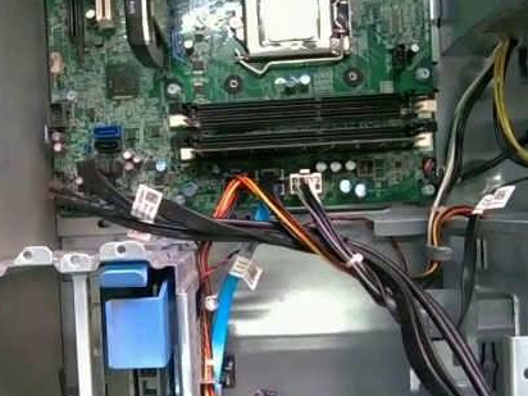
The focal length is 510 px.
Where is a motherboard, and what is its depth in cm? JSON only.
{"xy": [226, 46], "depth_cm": 32.3}
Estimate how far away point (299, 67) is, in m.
0.32
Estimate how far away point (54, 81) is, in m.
0.33
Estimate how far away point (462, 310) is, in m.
0.25
